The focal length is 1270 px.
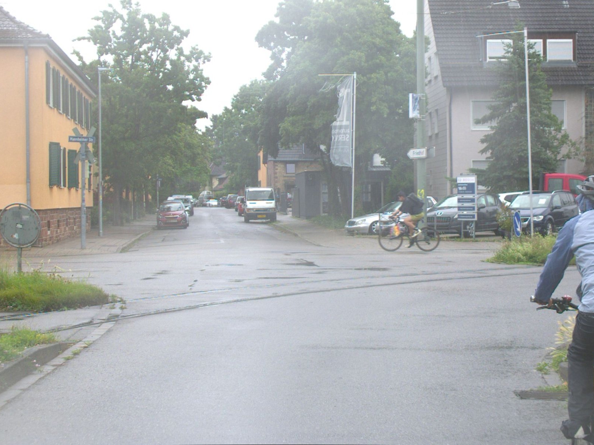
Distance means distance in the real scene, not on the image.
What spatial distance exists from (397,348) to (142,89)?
52.5m

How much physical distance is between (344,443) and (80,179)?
138ft

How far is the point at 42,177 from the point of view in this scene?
4117 cm

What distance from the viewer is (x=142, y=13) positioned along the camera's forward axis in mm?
67400

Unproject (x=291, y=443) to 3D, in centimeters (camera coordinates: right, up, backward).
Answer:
(-4, -140, -809)

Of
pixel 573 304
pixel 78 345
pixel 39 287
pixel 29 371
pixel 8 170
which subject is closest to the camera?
pixel 573 304

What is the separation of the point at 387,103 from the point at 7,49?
21.2 metres

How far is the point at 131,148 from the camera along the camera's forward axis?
214 feet

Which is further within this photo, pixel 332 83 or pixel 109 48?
pixel 109 48

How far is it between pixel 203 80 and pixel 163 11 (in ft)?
14.1

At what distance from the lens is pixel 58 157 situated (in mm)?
42095

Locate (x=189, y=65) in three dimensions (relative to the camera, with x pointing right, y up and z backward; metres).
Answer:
(-5.50, 7.97, -65.04)

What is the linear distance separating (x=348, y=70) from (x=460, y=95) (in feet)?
24.4

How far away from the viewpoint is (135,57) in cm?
6778

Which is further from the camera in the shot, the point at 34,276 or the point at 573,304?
the point at 34,276

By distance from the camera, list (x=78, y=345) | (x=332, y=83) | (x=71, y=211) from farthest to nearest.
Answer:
(x=332, y=83)
(x=71, y=211)
(x=78, y=345)

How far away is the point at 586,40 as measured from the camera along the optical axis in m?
62.5

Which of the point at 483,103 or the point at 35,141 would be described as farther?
the point at 483,103

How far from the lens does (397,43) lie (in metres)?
58.9

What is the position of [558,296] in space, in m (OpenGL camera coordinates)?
(1.28, -0.36, -6.28)

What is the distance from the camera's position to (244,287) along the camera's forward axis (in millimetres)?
21464

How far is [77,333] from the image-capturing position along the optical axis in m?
14.5

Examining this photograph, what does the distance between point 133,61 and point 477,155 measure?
63.2ft
